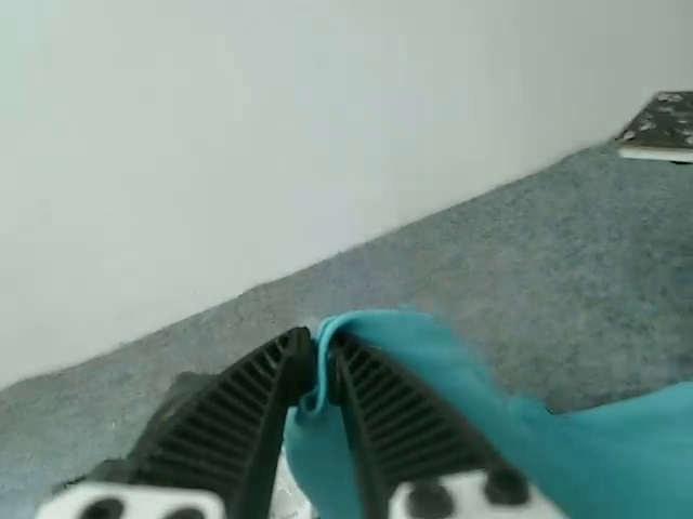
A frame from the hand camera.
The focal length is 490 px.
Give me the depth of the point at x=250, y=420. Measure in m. 0.095
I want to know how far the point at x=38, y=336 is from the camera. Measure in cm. 59.0
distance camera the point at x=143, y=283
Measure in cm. 57.6
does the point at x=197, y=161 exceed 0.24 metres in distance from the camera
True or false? true
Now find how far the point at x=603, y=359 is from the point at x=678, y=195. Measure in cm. 21.5
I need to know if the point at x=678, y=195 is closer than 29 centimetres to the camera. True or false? false
